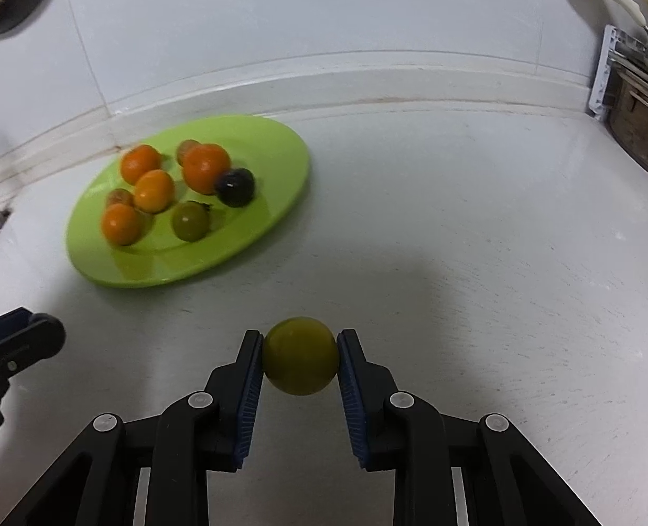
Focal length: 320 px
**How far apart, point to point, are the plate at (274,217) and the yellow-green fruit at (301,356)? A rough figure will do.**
Roughly 11 cm

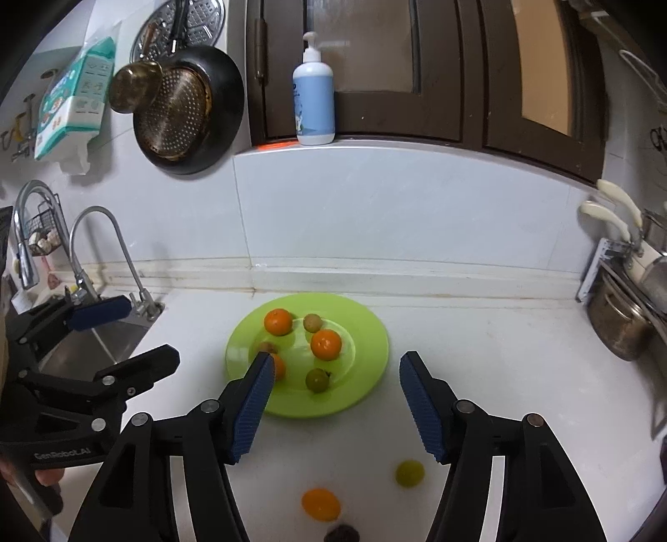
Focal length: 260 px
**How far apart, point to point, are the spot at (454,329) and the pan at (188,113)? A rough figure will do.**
Roughly 52 cm

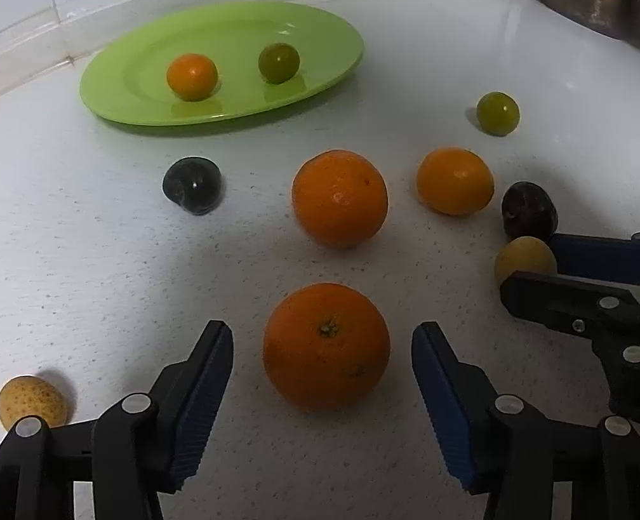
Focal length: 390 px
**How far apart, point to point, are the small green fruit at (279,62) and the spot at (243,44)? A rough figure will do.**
Roughly 8 cm

